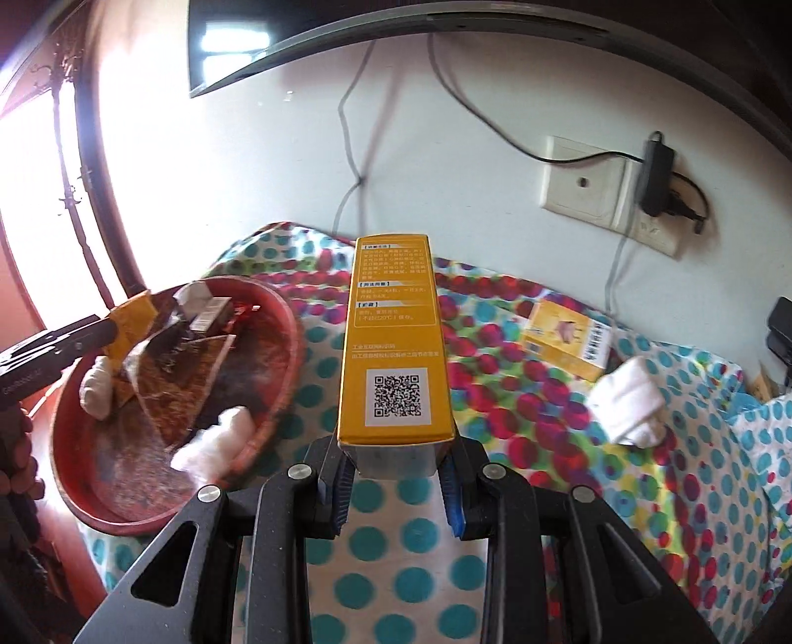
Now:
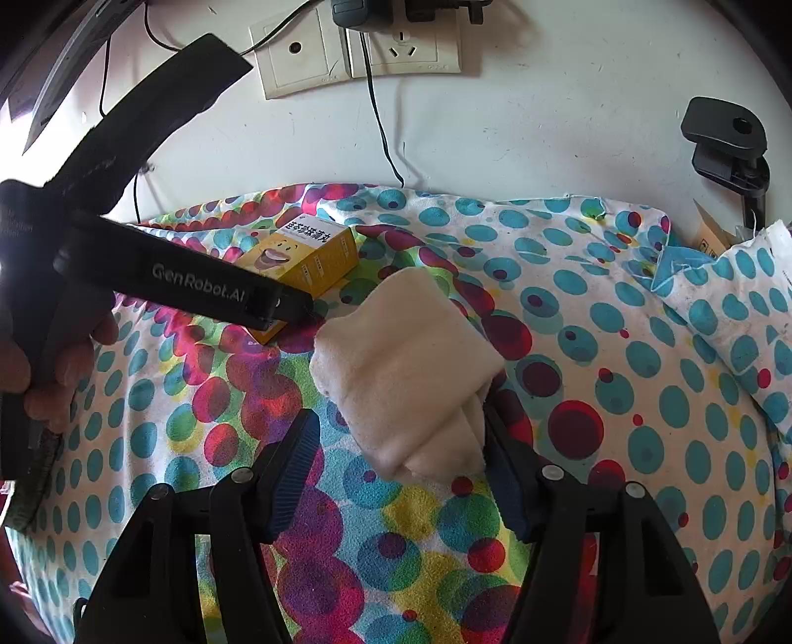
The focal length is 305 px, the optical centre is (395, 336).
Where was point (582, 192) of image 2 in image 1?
[701, 347]
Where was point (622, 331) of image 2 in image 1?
[710, 442]
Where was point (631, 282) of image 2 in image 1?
[716, 413]
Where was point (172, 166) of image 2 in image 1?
[404, 204]
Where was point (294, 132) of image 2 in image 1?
[549, 242]
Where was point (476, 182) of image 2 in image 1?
[648, 325]
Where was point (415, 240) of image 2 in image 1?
hidden
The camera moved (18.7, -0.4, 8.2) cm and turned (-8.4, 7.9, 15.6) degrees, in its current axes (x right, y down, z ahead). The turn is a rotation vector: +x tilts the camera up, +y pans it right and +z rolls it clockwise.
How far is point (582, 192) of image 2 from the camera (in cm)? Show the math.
In image 1: (701, 347)
Lens distortion: too large to triangulate
Estimated depth ≈ 21.0 cm
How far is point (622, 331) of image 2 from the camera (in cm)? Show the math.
In image 1: (710, 442)
Lens distortion: too large to triangulate
Estimated depth ≈ 14.2 cm
